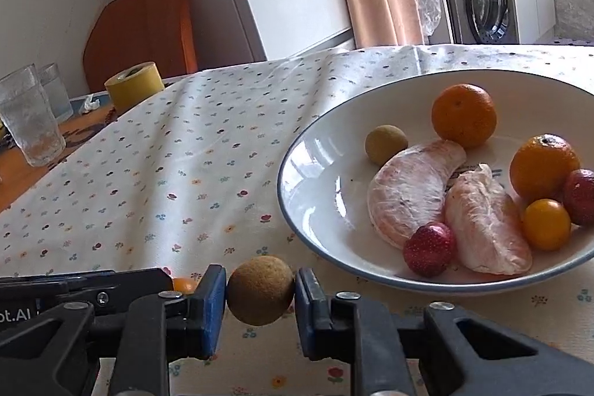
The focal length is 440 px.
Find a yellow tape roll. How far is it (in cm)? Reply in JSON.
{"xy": [134, 84], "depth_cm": 57.3}
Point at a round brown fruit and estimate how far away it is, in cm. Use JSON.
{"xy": [260, 291], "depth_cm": 12.0}
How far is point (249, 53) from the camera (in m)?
1.082
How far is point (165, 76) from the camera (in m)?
1.146
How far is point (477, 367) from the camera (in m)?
0.061
